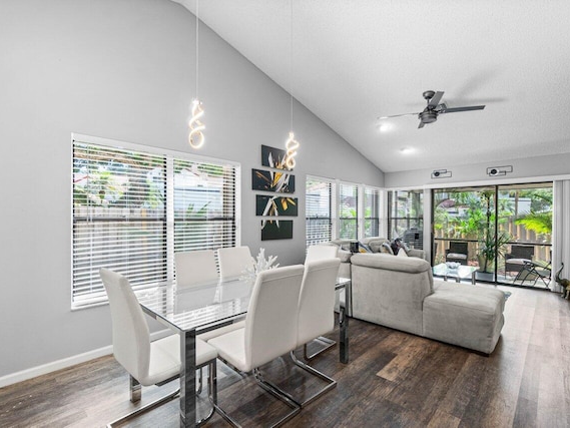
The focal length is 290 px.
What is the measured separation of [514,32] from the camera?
9.79ft

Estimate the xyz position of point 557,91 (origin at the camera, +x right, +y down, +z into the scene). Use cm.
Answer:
(346, -155, 372)

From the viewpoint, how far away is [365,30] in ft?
11.0

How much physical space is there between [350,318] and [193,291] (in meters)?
2.31

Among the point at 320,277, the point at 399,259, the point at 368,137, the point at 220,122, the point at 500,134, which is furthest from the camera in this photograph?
the point at 368,137

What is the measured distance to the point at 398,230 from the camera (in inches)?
295

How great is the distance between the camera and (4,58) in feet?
7.95

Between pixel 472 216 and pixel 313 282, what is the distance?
5673 millimetres

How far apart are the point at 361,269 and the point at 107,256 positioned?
9.31 ft

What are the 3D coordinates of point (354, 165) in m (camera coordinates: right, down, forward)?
(1.51, -1.05, 6.43)

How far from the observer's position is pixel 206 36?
3.83 m

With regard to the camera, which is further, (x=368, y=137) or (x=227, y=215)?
(x=368, y=137)

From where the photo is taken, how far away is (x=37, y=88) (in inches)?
101

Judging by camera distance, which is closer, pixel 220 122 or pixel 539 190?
pixel 220 122

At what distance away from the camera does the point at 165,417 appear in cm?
200

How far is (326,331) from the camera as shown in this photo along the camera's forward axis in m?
2.33

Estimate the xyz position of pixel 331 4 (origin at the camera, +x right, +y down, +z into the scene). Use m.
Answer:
(0.49, -2.23, 3.13)

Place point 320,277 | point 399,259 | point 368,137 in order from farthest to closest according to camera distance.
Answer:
1. point 368,137
2. point 399,259
3. point 320,277

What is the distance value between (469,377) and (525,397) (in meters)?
0.37

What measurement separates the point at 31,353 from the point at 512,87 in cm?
596

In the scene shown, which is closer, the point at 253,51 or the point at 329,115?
the point at 253,51

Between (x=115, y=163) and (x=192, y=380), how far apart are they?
2.36 meters

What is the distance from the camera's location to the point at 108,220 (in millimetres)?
3006
